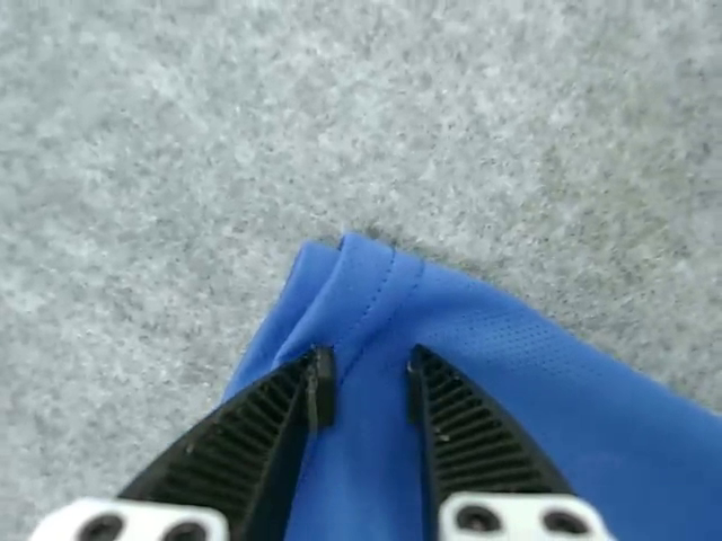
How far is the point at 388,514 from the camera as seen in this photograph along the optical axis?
12.8 cm

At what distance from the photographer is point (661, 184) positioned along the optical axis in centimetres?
12.3

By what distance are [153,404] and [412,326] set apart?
6.7cm

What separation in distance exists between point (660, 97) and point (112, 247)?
5.26 inches

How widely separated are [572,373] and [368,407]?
49 mm

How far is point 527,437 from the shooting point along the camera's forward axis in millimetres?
92

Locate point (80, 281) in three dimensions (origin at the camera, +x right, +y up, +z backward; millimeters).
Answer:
(-64, -4, -124)

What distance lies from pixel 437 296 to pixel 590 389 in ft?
0.14

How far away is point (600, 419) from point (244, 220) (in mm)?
97

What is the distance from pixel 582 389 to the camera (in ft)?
0.40

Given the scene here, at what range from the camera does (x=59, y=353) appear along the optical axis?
0.13 meters

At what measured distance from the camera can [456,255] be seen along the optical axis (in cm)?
12.5

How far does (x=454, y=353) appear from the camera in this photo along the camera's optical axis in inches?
4.83

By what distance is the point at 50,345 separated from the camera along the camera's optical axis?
12.6cm

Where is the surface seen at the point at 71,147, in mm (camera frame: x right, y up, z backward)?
(-65, 28, -120)

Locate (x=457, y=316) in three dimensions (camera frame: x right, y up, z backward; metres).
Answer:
(0.025, -0.012, -0.121)

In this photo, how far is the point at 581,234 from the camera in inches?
4.91

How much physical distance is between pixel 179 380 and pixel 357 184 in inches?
2.56
